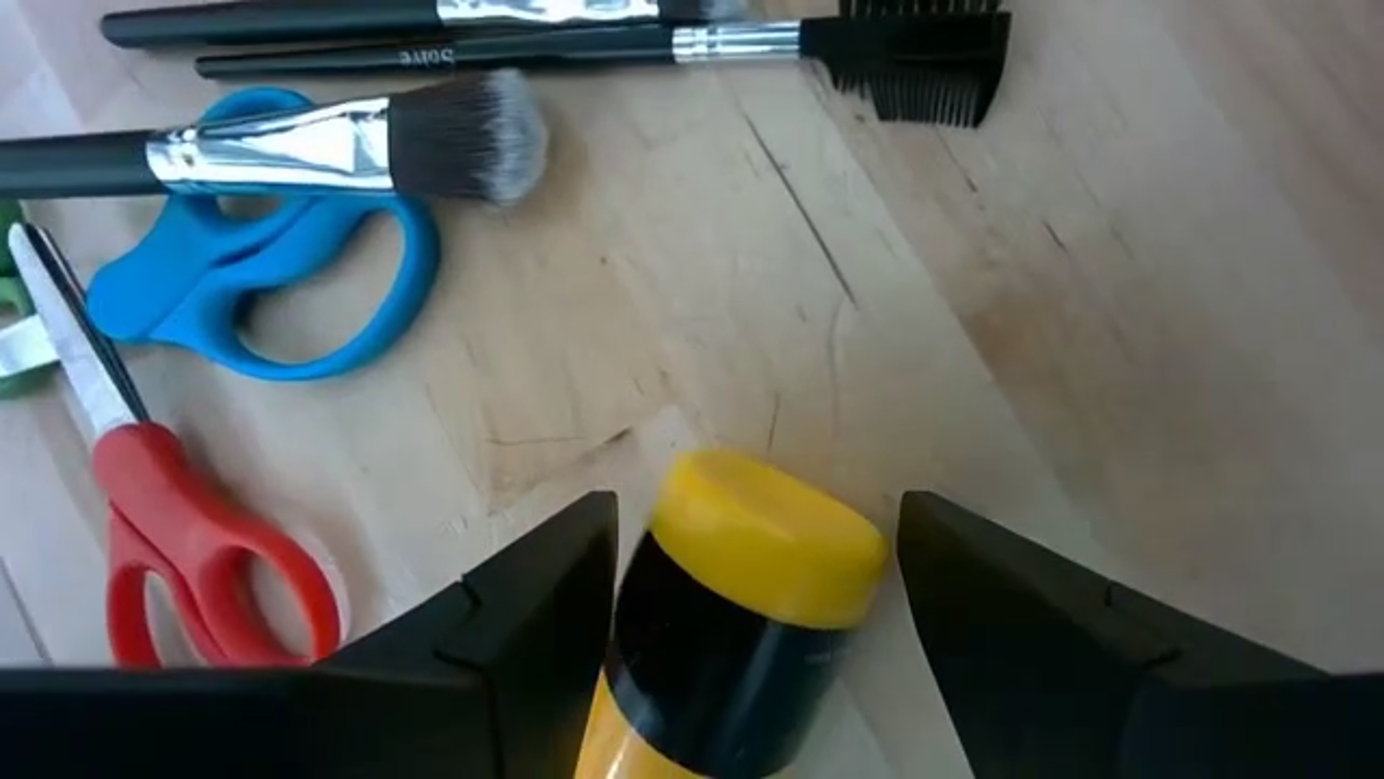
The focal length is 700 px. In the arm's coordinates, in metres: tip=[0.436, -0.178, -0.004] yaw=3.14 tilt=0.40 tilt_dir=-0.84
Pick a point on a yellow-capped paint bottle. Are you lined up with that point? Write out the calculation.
Yellow-capped paint bottle: at (744, 585)
Where the gripper would land: (763, 518)
Error right in the picture ≈ 0.001 m
Error up in the picture ≈ -0.005 m
Picture right, in the arm's axes = (cos(yaw), sin(yaw)) = (cos(3.14), sin(3.14)) = (-1.000, 0.002)
Picture up, in the arm's axes = (-sin(yaw), cos(yaw)) = (-0.002, -1.000)
Move = error right × picture right + error up × picture up = 0.001 × (-1.000, 0.002) + (-0.005) × (-0.002, -1.000) = (-0.001, 0.005) m
Goal = tip + move = (0.436, -0.178) + (-0.001, 0.005) = (0.435, -0.173) m
Distance to move = √((-0.001)² + 0.005²) = 0.005 m
Lined up (within 0.02 m)? 0.005 < 0.02, so yes
